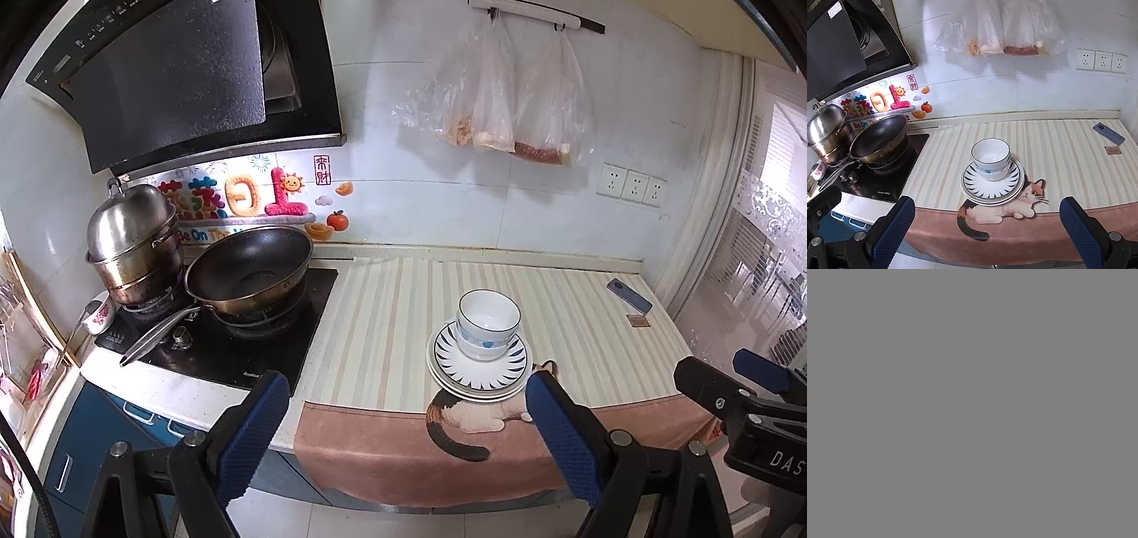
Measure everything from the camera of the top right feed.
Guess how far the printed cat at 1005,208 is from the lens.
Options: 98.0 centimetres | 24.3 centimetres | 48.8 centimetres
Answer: 48.8 centimetres
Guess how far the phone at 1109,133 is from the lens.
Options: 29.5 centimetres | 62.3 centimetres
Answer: 62.3 centimetres
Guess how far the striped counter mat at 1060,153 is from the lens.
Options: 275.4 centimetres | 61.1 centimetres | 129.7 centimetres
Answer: 61.1 centimetres
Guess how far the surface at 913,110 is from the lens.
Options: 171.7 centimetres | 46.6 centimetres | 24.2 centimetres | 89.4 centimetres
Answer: 89.4 centimetres
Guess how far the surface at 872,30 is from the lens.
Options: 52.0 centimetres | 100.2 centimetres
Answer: 52.0 centimetres
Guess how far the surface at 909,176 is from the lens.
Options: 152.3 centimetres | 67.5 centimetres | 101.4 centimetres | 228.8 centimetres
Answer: 67.5 centimetres
